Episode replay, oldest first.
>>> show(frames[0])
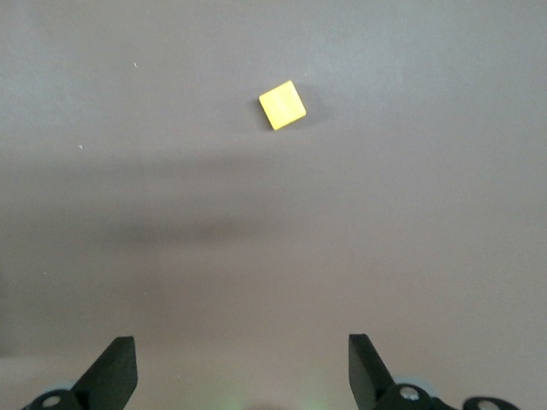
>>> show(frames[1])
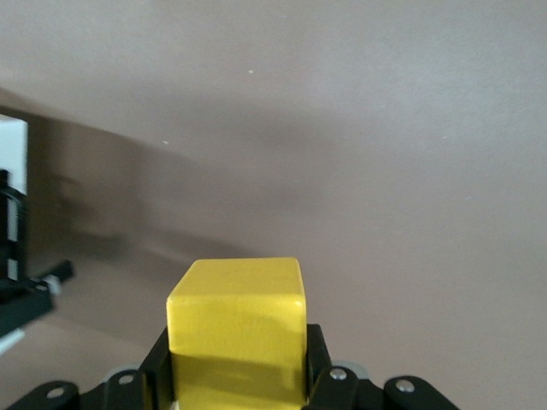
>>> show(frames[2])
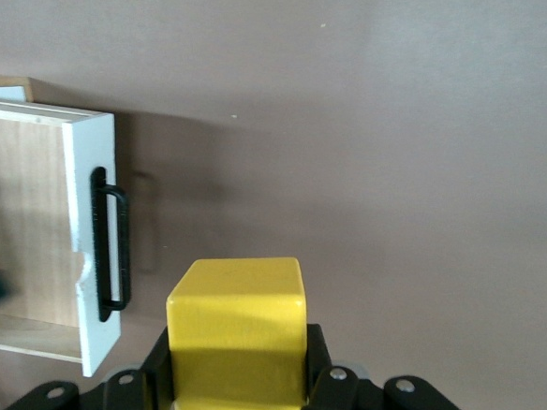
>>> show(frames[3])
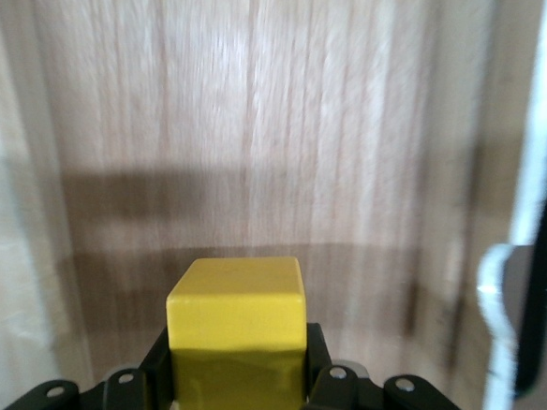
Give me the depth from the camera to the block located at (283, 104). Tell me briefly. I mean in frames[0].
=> About 502 mm from the camera.
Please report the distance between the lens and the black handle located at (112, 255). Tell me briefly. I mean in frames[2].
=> 430 mm, roughly.
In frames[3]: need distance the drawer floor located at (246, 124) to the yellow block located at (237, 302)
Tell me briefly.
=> Straight line: 101 mm.
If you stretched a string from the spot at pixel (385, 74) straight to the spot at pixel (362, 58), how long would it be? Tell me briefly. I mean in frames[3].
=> About 14 mm apart.
